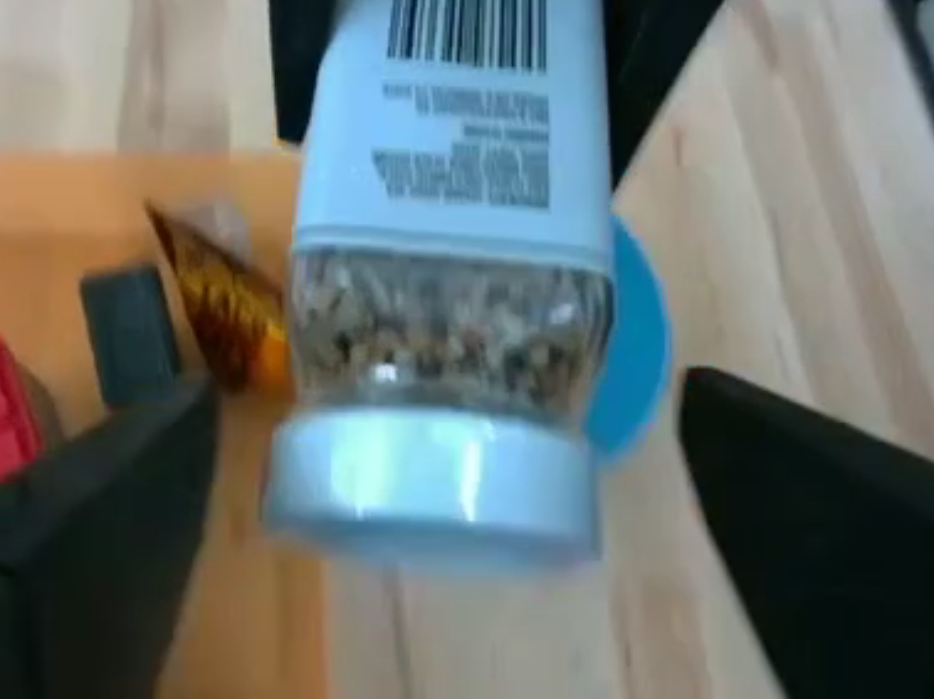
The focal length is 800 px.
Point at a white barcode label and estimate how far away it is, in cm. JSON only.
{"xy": [465, 20], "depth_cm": 11.9}
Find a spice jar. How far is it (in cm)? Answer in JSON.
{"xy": [450, 277], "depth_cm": 10.1}
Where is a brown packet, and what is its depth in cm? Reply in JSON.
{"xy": [231, 295], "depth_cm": 33.3}
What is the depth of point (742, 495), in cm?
9.1
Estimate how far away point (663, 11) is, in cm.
12.0
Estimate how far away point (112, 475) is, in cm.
7.4
